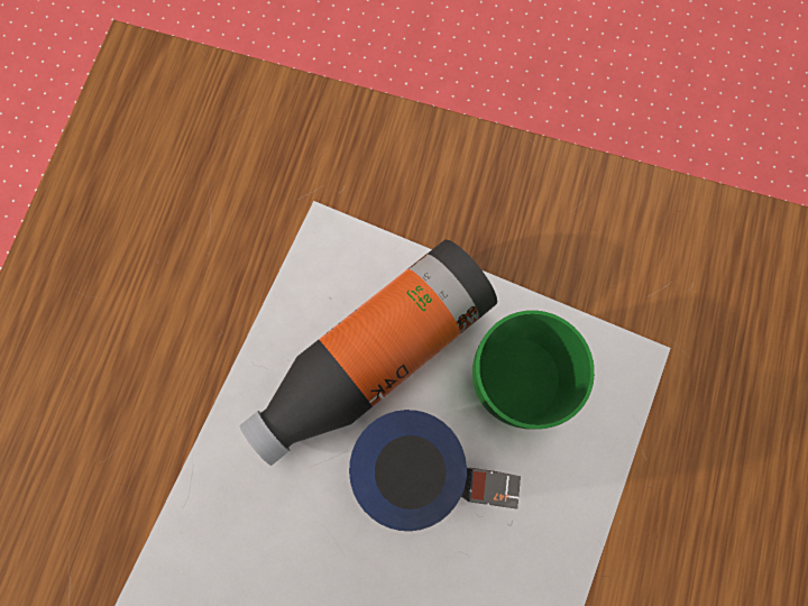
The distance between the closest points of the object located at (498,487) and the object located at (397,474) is 4 millimetres.
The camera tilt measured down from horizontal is 77 deg.
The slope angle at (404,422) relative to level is 60 deg.
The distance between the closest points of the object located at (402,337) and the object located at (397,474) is 10 millimetres.
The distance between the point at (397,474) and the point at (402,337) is 109 millimetres.
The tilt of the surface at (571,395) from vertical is 6 deg.
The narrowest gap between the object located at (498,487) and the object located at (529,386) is 26 millimetres.
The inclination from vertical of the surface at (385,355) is 68 deg.
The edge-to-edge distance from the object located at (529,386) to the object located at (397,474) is 28 millimetres.
